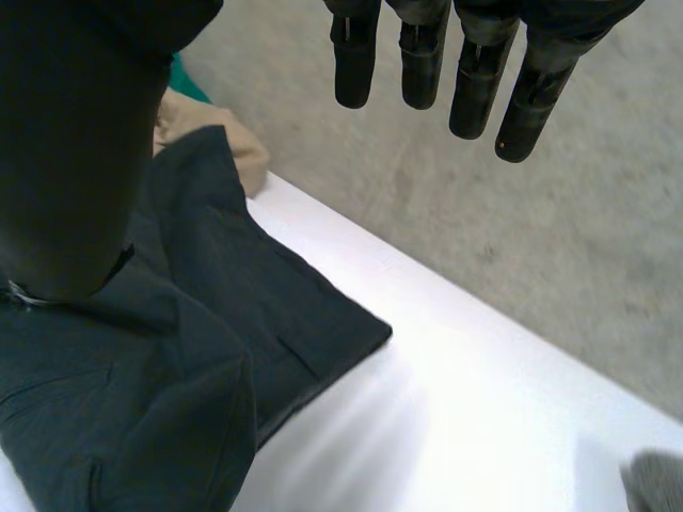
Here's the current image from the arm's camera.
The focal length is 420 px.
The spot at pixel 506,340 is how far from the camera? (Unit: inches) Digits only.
22.8

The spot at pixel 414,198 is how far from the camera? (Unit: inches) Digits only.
28.0

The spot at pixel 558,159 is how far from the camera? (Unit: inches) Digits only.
23.5

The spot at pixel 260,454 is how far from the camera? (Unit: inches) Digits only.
10.5

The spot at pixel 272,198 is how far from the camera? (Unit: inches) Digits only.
27.6

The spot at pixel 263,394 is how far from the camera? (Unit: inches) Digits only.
12.1

